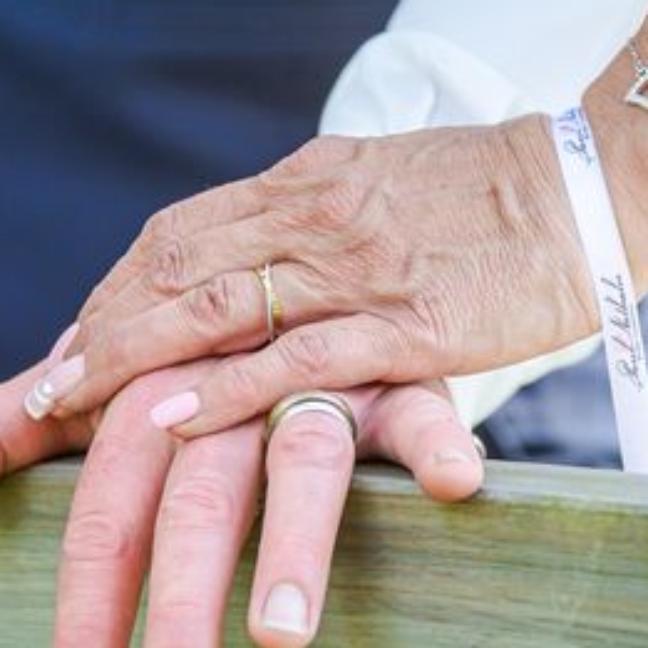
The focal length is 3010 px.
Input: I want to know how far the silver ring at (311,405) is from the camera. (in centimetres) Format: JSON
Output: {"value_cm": 79.1}
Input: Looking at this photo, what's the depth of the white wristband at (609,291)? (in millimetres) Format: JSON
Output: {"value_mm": 843}
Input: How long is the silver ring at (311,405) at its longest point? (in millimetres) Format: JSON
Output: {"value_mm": 22}
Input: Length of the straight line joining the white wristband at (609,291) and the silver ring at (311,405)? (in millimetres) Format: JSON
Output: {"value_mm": 105}
